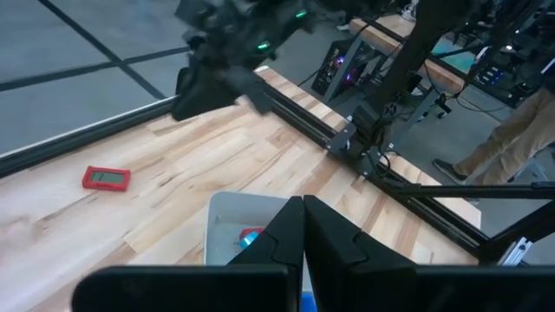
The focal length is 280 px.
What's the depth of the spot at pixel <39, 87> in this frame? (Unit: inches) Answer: 66.6 in
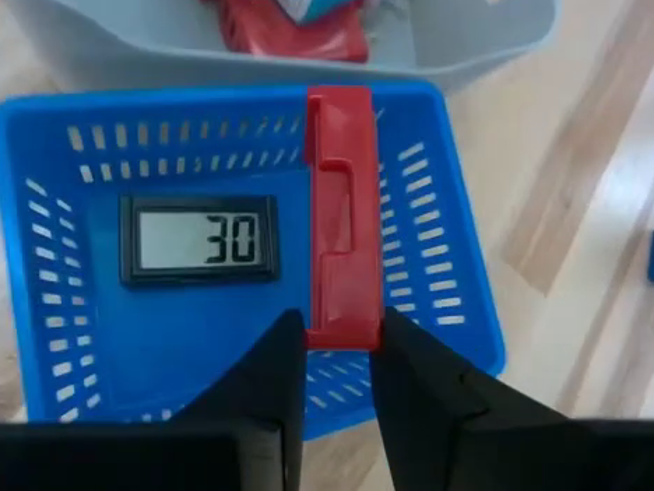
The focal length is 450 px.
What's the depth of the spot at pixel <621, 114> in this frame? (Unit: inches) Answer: 12.2 in
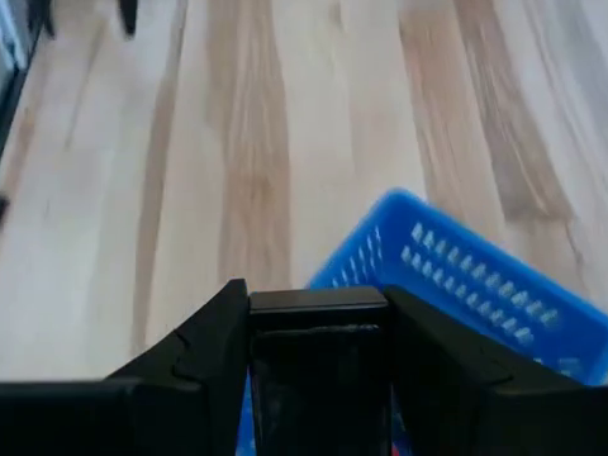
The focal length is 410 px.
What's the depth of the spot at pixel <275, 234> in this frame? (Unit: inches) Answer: 10.5 in
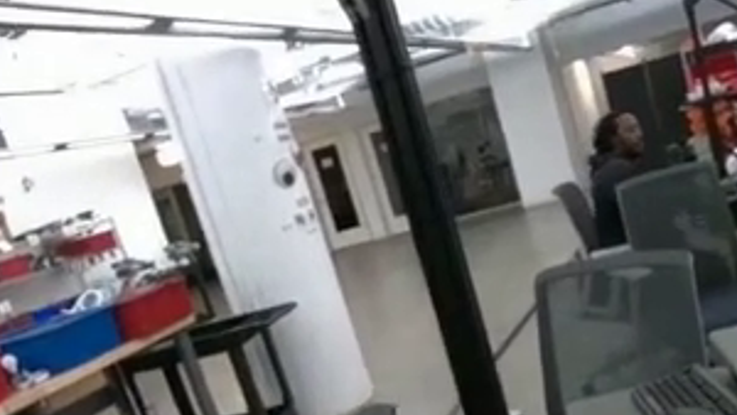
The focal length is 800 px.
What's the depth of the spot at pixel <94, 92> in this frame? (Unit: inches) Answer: 232.4 in
